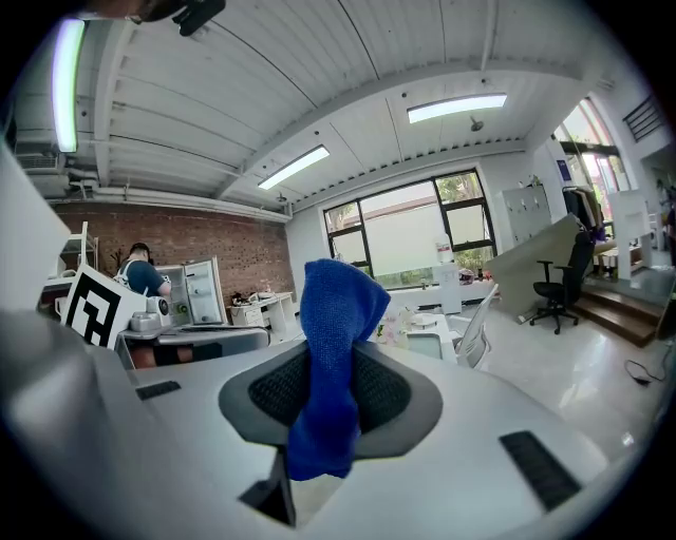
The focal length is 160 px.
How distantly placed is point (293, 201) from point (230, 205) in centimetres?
166.0

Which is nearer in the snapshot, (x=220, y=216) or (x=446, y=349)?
(x=446, y=349)

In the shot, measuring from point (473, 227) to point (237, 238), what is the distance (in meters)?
4.769

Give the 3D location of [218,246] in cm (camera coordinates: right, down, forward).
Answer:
(-216.4, -36.5, 260.0)

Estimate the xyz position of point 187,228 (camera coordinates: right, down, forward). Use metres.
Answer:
(-2.481, -0.635, 2.112)

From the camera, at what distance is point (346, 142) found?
2037 millimetres

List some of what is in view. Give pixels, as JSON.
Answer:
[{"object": "cloth", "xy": [333, 365]}]

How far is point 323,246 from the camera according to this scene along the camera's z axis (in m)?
3.770

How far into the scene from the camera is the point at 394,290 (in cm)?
330.7

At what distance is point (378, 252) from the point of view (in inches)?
137.30

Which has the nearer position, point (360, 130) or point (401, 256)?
point (360, 130)

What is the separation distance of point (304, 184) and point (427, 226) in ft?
8.753

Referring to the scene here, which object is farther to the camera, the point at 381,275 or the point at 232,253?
the point at 381,275

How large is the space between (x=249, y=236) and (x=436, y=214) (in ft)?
13.016

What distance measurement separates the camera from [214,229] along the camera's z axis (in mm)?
2570

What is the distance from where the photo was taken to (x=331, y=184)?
3.280 m

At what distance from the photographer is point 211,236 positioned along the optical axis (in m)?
2.508

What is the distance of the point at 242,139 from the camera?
5.140ft
